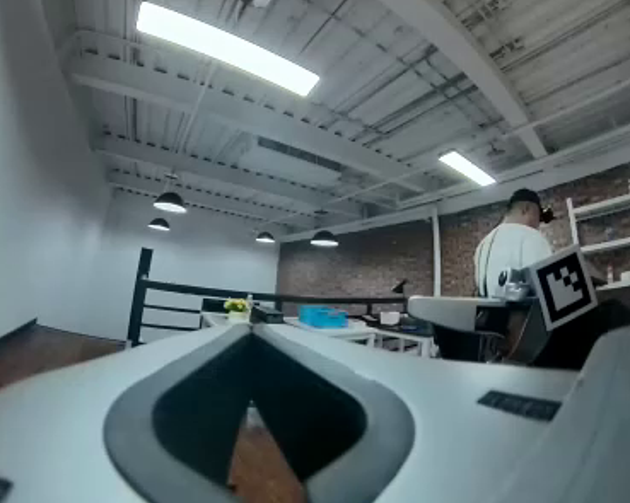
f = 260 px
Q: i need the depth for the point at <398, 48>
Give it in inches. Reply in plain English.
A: In this image, the depth of the point at <398, 48> is roughly 88.3 inches.
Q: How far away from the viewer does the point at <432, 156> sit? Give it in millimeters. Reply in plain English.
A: Relative to the camera, the point at <432, 156> sits at a depth of 4259 millimeters.
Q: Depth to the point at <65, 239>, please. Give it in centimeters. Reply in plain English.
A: Seen from the camera, the point at <65, 239> lies at a depth of 261.9 centimeters.
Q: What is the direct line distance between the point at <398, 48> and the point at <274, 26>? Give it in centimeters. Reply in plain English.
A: The actual distance between the point at <398, 48> and the point at <274, 26> is close to 136.6 centimeters.
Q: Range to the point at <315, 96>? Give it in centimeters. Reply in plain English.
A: In camera coordinates, the point at <315, 96> has a depth of 295.4 centimeters.
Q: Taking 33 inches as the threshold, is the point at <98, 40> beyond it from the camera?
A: yes
